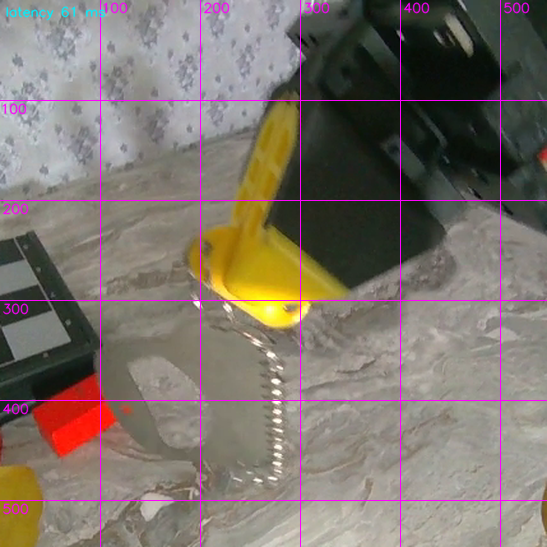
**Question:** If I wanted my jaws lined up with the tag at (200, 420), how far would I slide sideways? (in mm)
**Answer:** Left 68mm

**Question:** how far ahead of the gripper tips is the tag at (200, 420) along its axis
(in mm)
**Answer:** 244mm

